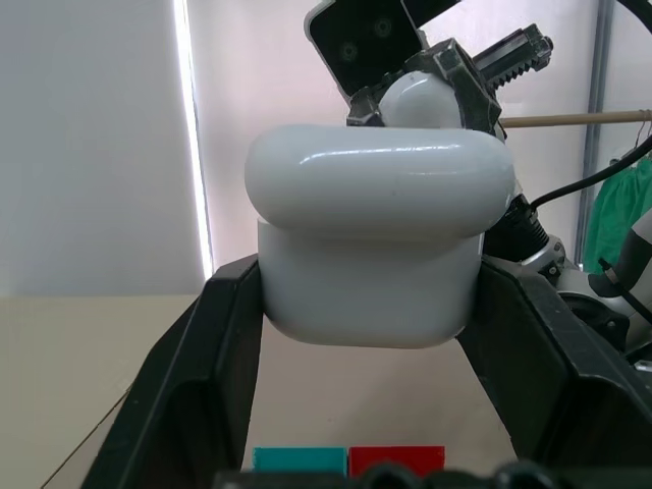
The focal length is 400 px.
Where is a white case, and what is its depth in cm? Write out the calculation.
Location: (371, 246)
Opposite edges: (257, 234), (481, 239)
Apparent size = √((481 − 257)² + (239 − 234)²) = 224 px
True size ≈ 4.8 cm
Depth = focal length × true size / apparent size = 400 × 4.8 / 224 = 8.6 cm
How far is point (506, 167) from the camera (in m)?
0.073
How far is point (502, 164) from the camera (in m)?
0.073
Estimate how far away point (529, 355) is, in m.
0.068
